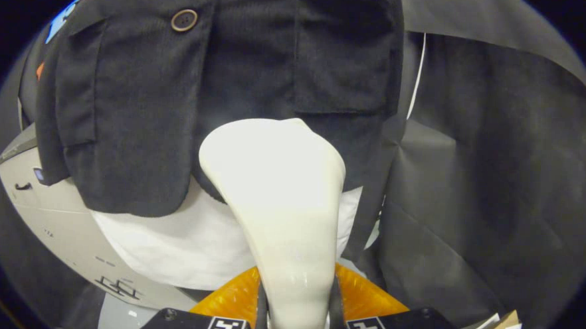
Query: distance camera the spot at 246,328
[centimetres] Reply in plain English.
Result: It's about 5.9cm away.
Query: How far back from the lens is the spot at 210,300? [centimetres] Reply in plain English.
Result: Estimated at 8.1cm.
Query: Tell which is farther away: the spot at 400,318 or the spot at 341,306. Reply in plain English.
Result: The spot at 341,306 is further.
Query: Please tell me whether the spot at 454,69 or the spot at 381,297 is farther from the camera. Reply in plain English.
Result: My answer is the spot at 454,69.
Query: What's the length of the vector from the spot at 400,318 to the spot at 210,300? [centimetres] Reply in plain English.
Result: Straight line: 9.1cm.
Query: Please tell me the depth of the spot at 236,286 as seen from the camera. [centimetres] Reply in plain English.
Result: About 9.9cm.
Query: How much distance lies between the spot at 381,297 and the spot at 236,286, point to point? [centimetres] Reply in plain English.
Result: My estimate is 8.0cm.
